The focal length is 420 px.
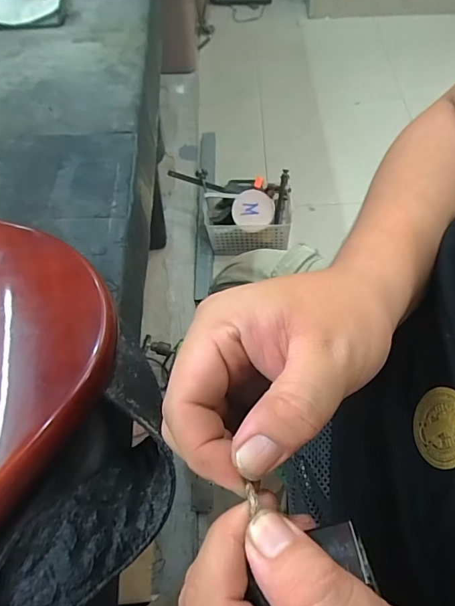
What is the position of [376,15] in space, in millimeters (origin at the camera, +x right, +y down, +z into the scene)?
(751, -1423, 2138)

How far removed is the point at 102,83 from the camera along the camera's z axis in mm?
537

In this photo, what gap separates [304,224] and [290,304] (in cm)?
131.3

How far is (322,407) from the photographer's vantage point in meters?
0.15

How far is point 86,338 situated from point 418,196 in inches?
9.40

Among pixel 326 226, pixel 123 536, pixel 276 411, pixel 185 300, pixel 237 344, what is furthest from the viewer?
pixel 326 226

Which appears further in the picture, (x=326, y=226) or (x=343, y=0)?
(x=343, y=0)

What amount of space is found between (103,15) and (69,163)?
0.32 meters

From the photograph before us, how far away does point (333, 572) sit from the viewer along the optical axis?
0.406 ft

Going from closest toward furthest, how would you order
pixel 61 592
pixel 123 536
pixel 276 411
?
pixel 276 411 → pixel 61 592 → pixel 123 536

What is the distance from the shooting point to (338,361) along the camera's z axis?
0.542 feet

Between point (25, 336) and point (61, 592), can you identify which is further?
point (25, 336)

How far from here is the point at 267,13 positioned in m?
2.29

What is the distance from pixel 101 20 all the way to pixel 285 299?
625mm

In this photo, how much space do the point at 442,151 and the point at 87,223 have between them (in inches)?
12.14

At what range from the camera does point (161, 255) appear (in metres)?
1.37

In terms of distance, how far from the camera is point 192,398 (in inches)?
6.74

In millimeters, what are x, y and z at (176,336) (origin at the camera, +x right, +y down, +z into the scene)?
(-135, 99, 1164)

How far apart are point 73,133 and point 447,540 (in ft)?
1.65

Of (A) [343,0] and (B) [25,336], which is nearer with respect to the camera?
(B) [25,336]

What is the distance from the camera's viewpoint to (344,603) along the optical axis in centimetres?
11.7

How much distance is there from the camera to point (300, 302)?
0.594 ft

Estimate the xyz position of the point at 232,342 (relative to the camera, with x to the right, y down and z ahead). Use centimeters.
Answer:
(0.3, 1.7, 17.7)
